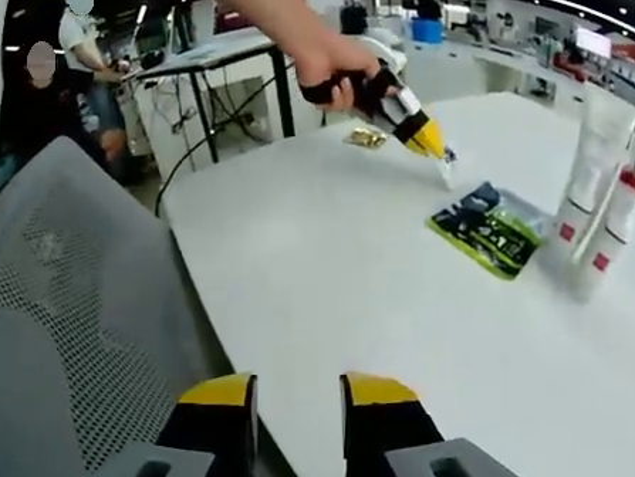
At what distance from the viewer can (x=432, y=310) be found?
9.24 inches

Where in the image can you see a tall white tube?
(590, 165)

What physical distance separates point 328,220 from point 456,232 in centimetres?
14.1

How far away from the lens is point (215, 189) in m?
0.40

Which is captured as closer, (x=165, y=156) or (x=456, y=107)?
(x=456, y=107)

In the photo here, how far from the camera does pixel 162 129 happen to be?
153.0cm

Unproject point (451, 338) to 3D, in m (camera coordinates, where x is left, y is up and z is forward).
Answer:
(-0.107, -0.078, 0.213)

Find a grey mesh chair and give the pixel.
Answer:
(54, 349)

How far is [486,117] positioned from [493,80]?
91.02 inches

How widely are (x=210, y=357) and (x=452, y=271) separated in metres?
0.23

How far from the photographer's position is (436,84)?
2.38 m

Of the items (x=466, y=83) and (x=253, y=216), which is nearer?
(x=253, y=216)

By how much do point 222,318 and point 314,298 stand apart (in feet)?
0.26

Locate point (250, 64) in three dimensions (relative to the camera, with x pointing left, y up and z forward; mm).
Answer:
(400, 1095, 1627)

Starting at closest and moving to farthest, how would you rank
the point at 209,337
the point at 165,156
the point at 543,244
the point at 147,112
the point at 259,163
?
1. the point at 209,337
2. the point at 543,244
3. the point at 259,163
4. the point at 147,112
5. the point at 165,156

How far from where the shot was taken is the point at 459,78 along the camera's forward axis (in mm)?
2184

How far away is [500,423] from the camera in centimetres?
15.3

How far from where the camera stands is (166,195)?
396 mm

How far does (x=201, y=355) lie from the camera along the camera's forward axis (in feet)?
0.71
